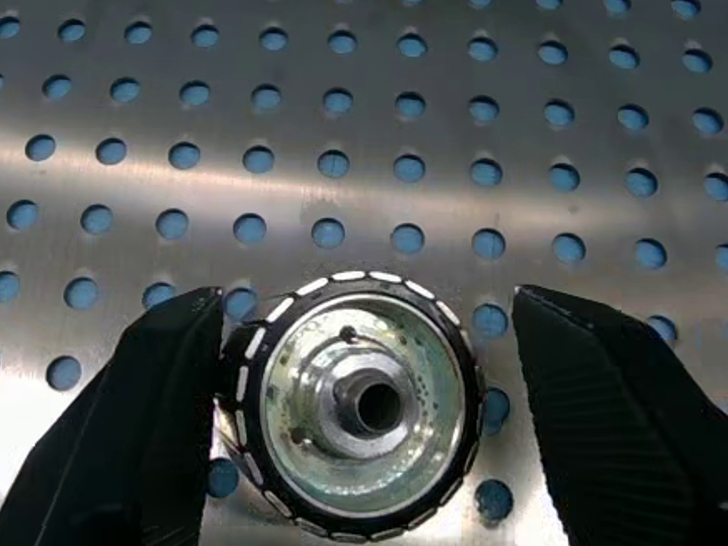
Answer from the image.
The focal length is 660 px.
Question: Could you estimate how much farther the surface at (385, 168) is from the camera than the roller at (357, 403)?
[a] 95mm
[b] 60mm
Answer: [b]

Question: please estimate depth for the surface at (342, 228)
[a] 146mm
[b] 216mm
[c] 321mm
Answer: [a]

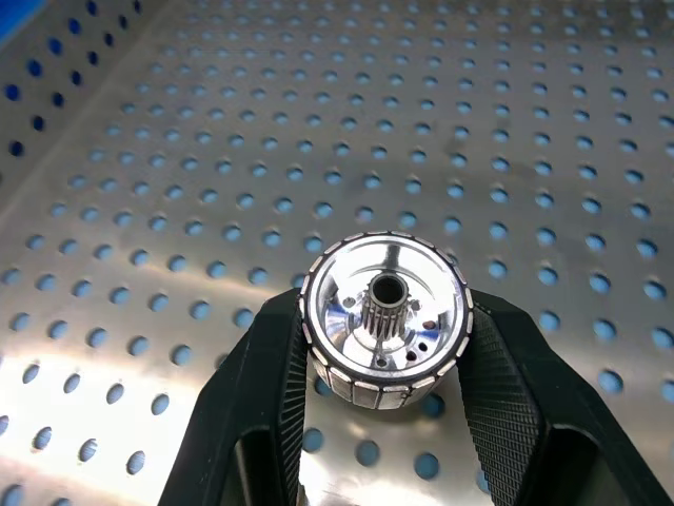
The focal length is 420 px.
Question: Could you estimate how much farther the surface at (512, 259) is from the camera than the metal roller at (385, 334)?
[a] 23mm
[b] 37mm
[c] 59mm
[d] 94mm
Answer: [c]

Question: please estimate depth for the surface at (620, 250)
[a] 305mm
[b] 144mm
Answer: [b]

